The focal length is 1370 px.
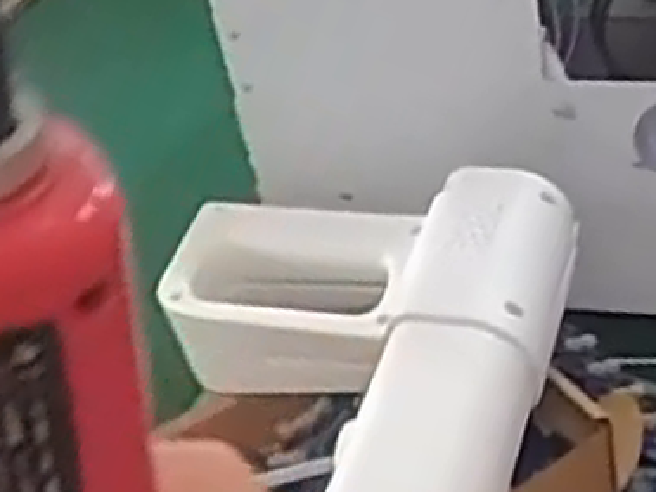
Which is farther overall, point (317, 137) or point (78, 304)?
point (317, 137)

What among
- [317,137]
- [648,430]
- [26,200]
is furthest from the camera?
[317,137]

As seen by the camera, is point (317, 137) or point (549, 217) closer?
point (549, 217)

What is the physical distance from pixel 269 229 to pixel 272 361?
0.222 feet

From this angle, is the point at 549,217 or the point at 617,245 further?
the point at 617,245

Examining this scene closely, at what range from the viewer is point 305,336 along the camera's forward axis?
0.61 m

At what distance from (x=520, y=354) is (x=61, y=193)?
40.9 centimetres

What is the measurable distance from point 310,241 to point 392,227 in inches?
1.57

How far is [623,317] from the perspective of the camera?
72.2 cm

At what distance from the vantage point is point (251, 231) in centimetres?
66.1

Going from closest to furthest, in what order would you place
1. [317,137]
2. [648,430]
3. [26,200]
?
1. [26,200]
2. [648,430]
3. [317,137]

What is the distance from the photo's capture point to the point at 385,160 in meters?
0.72

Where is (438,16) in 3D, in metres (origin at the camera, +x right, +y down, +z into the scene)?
(0.053, -0.110, 0.650)

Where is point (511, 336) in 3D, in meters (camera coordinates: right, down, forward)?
(0.075, 0.038, 0.561)

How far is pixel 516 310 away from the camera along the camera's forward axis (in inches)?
22.30

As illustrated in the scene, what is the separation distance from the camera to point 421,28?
658mm

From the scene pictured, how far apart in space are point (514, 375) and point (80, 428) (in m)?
0.39

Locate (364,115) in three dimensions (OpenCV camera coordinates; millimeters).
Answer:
(19, -67, 703)

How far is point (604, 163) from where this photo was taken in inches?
26.39

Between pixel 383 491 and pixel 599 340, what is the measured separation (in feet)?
0.78

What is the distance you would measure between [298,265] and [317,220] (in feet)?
0.08

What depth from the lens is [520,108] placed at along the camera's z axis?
0.67 m

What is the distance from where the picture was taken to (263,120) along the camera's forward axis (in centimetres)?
72.1
